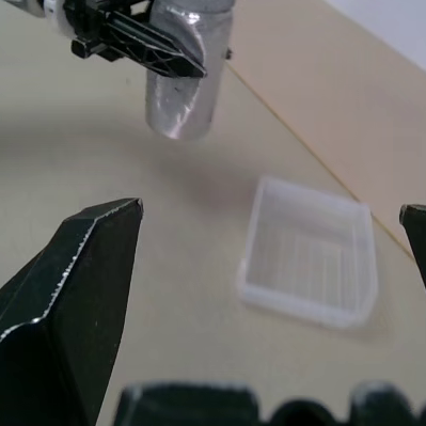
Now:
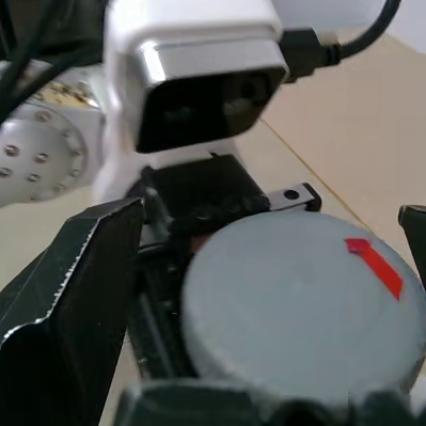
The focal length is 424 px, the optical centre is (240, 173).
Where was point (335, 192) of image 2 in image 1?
[249, 93]
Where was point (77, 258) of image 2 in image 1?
on the gripper
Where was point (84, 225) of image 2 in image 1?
on the gripper
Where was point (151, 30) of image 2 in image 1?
out of view
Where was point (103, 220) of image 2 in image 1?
on the gripper
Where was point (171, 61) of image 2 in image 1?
out of view
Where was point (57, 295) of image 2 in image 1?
on the gripper
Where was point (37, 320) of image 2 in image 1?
on the gripper
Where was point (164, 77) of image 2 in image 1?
out of view
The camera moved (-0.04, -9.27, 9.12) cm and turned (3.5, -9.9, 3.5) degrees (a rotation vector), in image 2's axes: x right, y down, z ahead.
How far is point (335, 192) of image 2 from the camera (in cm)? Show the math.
Match in image 1: (249, 93)
Lens distortion: small
Corrected for the turn = (249, 93) rotated by (-3.5, 9.9, -3.5) degrees = (319, 116)
Disparity in y = 116 − 192 = -76 px
Pixels from centre = 116 − 173 = -57 px
Depth = (focal length × move down − pixels from centre × move ahead) ÷ disparity = (424 × (-9.27) − (-57) × 9.12) ÷ (-76) = (-3930.48 − (-519.84)) ÷ (-76) = -3410.64 ÷ (-76) = 44.9 cm
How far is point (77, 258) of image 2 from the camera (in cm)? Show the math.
Match in image 1: it moves with the camera, so can't triangulate
Depth by eye ≈ 6.5 cm
